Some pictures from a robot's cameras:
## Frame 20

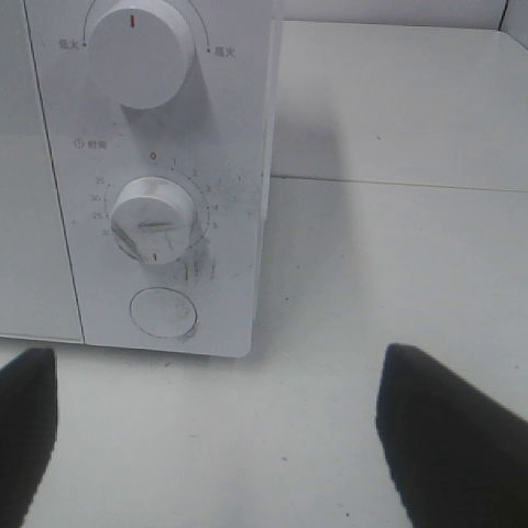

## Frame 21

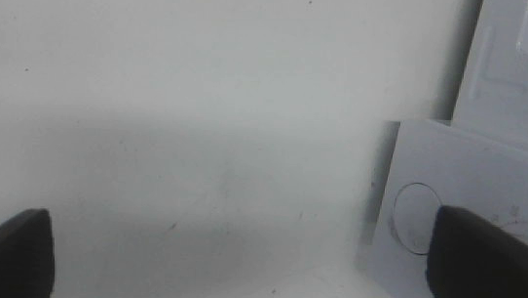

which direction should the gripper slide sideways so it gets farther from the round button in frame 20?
Right
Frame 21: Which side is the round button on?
Right
